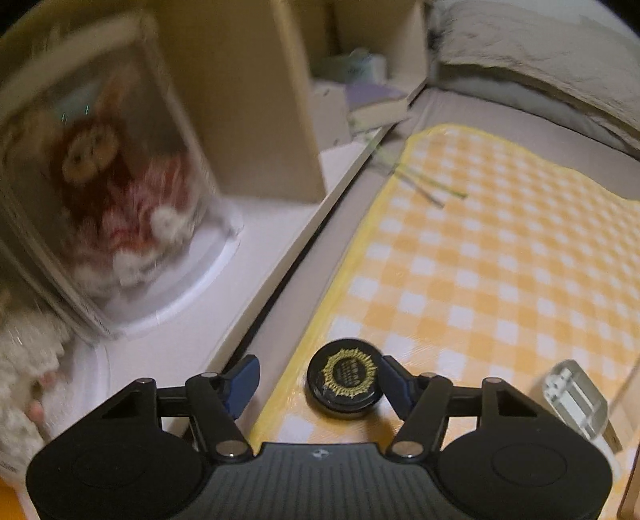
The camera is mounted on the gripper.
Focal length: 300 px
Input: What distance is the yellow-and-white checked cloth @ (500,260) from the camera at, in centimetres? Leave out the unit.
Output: 25.4
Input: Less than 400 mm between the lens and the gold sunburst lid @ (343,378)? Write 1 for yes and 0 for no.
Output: 1
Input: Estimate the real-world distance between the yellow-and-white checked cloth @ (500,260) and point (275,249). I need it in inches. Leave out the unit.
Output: 8.5
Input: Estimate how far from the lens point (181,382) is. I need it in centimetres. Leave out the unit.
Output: 18.5
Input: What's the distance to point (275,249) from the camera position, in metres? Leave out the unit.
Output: 0.256
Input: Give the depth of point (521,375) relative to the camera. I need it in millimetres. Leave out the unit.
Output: 183
